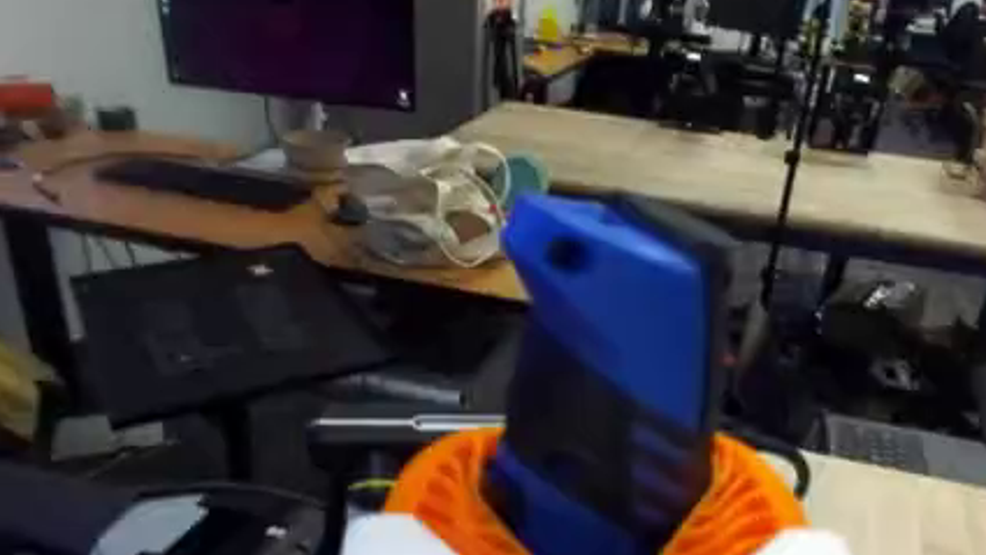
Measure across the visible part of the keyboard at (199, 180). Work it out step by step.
True size: about 42.1 cm
Edges: (106, 165), (310, 199)
Size in pixels = sqrt((310 - 106)^2 + (199 - 165)^2) = 207 px
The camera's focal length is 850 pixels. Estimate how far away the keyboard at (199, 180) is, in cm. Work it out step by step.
Distance from the camera = focal length * true size / size in pixels = 850 * 42.1 / 207 = 172.9 cm
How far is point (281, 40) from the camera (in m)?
1.737
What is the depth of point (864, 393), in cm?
266.9
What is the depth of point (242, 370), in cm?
85.5
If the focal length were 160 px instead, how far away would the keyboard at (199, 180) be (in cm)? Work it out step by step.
Distance from the camera = focal length * true size / size in pixels = 160 * 42.1 / 207 = 32.5 cm
